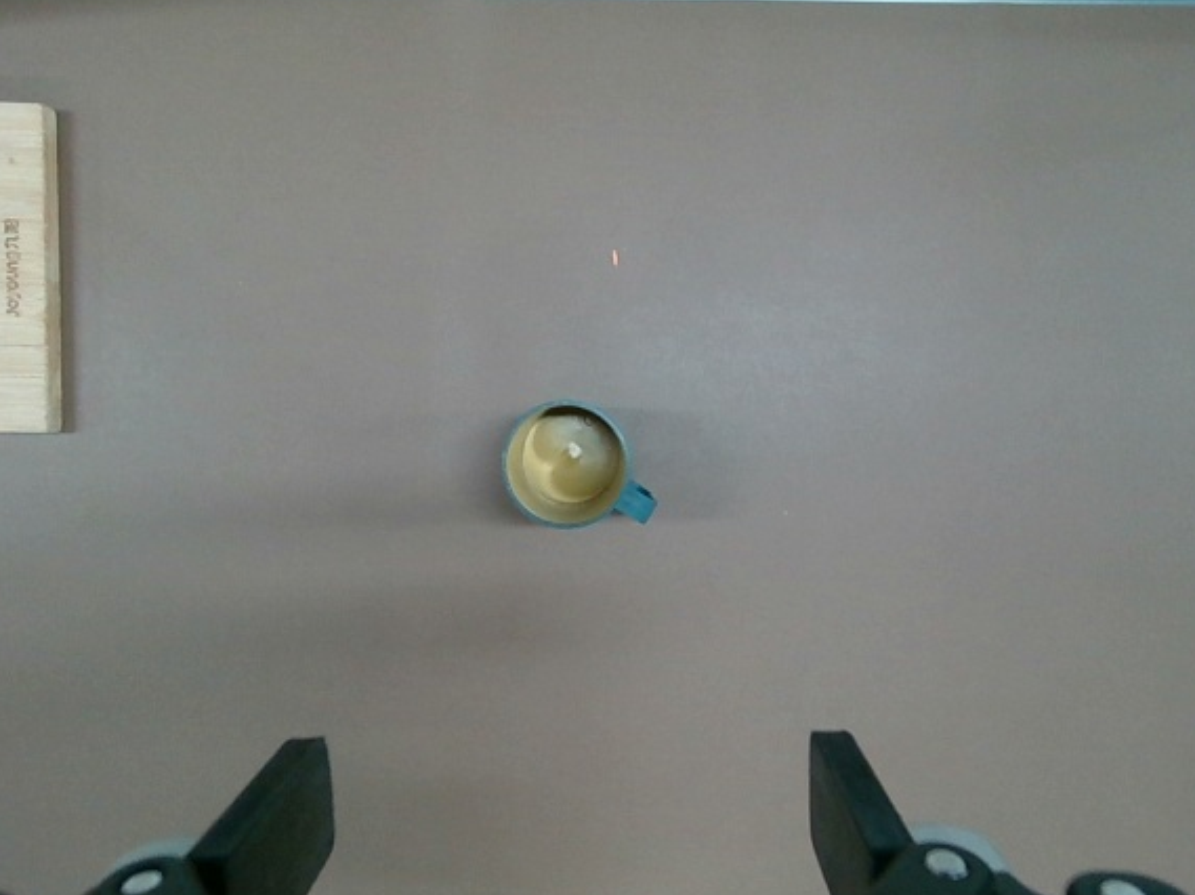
The camera sees the bamboo cutting board at <1, 143> at a depth of 58.2 centimetres.
The true width of the cup at <565, 454> is 8.8 centimetres.
